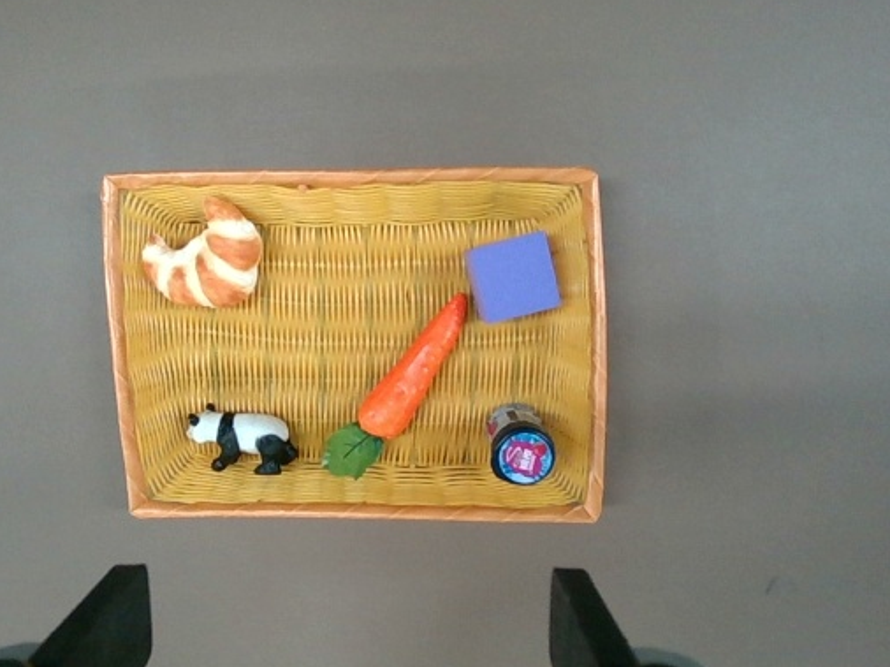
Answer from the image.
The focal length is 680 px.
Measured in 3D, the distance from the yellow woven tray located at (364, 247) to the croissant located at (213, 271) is 0.131 m.
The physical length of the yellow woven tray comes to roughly 0.398 m.
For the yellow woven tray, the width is 0.277 m.
